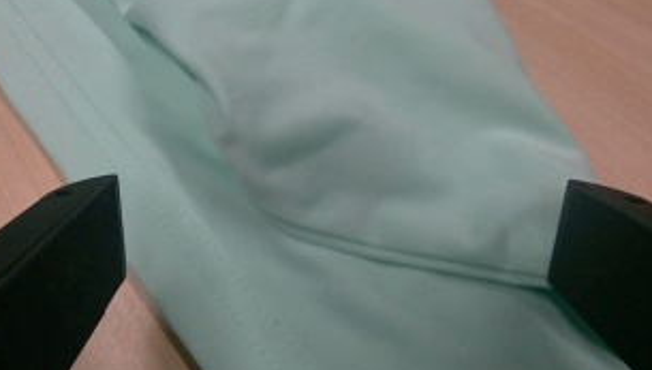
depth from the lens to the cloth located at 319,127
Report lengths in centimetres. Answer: 10.1 cm
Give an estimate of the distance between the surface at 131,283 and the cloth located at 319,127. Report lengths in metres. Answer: 0.053 m
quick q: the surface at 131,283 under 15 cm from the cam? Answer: yes
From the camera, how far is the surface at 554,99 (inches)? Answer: 5.2 in
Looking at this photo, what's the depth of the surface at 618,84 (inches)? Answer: 5.3 in
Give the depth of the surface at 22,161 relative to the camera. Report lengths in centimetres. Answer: 12.1 cm
